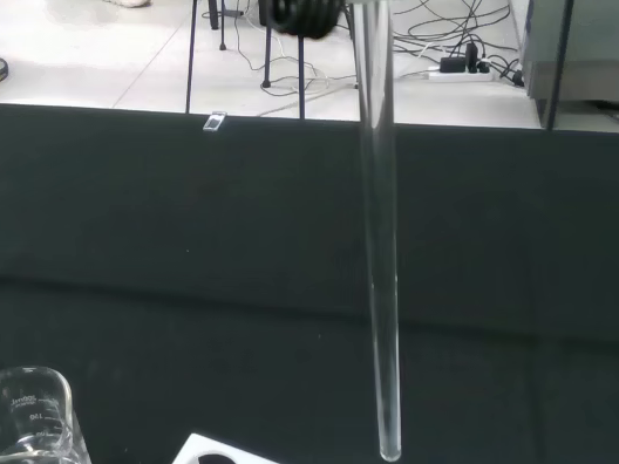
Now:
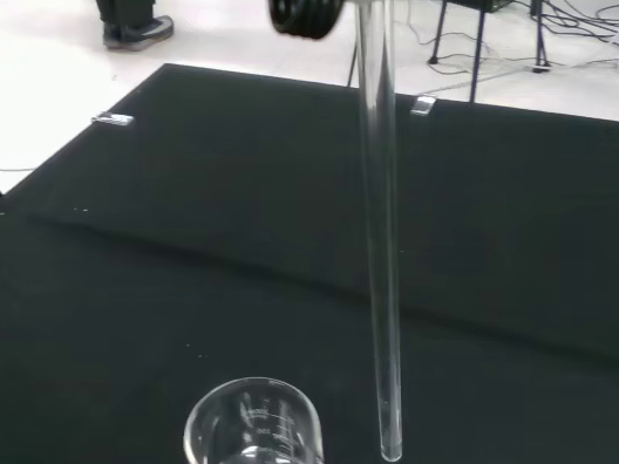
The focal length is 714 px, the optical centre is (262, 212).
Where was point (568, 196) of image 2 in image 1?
[329, 188]
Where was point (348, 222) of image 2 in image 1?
[140, 231]
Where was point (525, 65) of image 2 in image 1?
[348, 82]
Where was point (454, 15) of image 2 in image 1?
[282, 41]
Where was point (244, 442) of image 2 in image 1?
[17, 430]
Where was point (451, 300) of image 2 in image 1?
[226, 287]
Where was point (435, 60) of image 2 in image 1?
[268, 83]
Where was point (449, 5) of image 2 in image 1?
[278, 31]
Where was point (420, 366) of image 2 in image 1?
[195, 346]
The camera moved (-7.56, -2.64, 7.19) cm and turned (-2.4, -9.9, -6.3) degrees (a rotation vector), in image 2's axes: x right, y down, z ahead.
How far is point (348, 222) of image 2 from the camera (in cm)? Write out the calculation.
Same point in image 1: (140, 231)
Lens distortion: small
Without the rotation = (140, 231) rotated by (2.4, 9.9, 6.3) degrees = (265, 194)
Parallax in x = 265 - 348 = -83 px
Pixels from centre = 265 - 262 = 3 px
Depth = (focal length · move right - pixels from centre · move ahead) / parallax = (714 · (-7.56) - 3 · 7.19) / (-83) = (-5397.84 - 21.57) / (-83) = -5419.41 / (-83) = 65.3 cm
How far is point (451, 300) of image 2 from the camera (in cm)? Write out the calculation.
Same point in image 1: (226, 287)
Lens distortion: small
Without the rotation = (226, 287) rotated by (2.4, 9.9, 6.3) degrees = (343, 260)
Parallax in x = 343 - 451 = -108 px
Pixels from centre = 343 - 262 = 81 px
Depth = (focal length · move right - pixels from centre · move ahead) / parallax = (714 · (-7.56) - 81 · 7.19) / (-108) = (-5397.84 - 582.39) / (-108) = -5980.23 / (-108) = 55.4 cm
